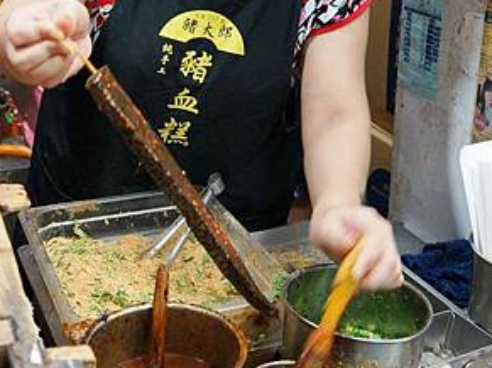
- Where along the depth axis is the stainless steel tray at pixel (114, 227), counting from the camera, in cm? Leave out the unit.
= 133.2
